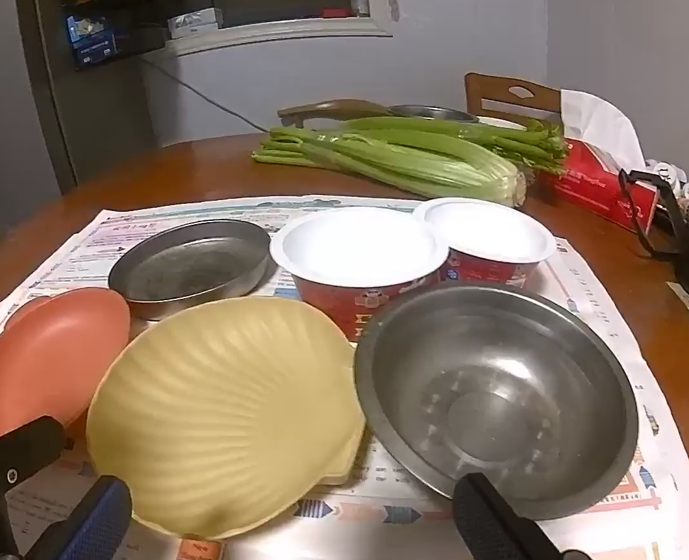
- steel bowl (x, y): (x=498, y=394)
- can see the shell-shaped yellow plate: Yes.
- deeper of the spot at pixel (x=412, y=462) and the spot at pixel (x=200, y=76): The spot at pixel (x=200, y=76).
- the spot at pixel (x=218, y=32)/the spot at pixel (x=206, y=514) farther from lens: The spot at pixel (x=218, y=32).
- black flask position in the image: No black flask visible.
